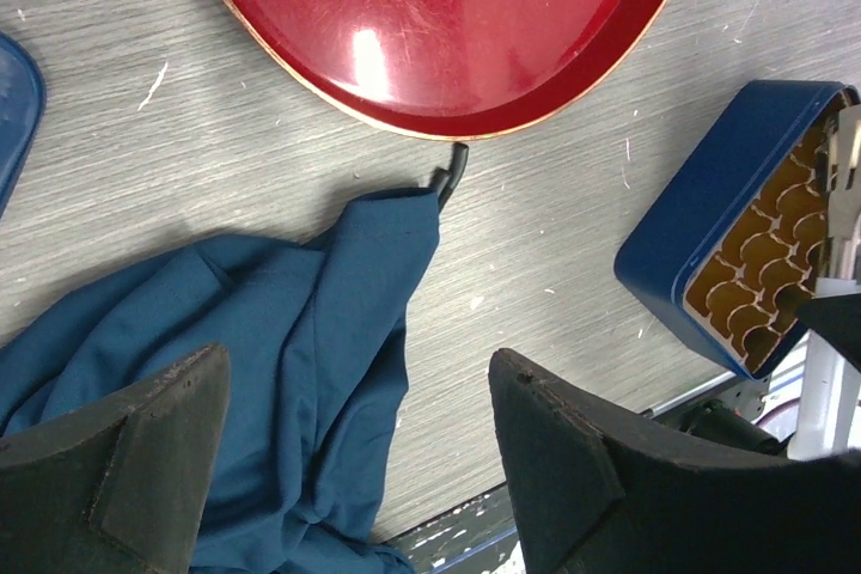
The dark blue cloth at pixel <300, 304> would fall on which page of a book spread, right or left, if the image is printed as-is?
left
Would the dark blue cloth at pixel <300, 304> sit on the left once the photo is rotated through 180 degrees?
no
